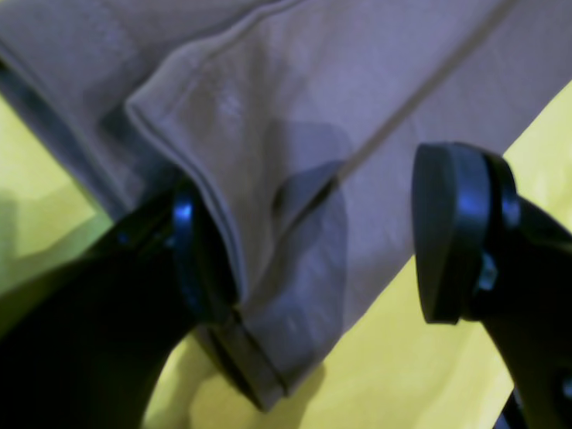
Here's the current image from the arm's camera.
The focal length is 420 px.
the depth at the spot at (316,48), in cm? Just the number.
=> 14.1
Is point (345,266) further away from the camera than point (377,342)?
=> No.
Guess how far point (348,296) is from the lens. (in cm) Just the number.
=> 15.3
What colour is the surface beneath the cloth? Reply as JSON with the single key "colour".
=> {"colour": "yellow"}
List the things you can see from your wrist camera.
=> I can see a folded piece of fabric, the surface it lies on, and two dark gripper fingers.
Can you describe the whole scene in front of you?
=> A greyish-purple cloth lies folded and slightly rumpled across a pale yellow surface. My two dark gripper fingers reach in from the left and right, casting soft shadows, and the one on the left is blurry.
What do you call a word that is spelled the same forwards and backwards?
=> It is called a palindrome.
